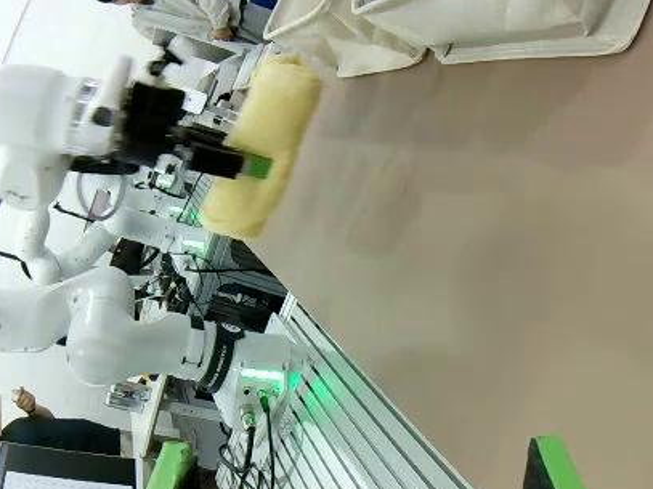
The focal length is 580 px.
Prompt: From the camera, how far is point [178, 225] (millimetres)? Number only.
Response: 2125

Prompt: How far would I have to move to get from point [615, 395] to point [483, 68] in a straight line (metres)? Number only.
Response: 0.344

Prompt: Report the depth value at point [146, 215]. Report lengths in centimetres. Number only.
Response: 213.4

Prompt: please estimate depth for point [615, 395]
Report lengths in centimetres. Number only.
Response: 29.1

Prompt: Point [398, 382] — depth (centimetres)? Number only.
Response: 48.4

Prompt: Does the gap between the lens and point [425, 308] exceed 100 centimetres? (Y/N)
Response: N

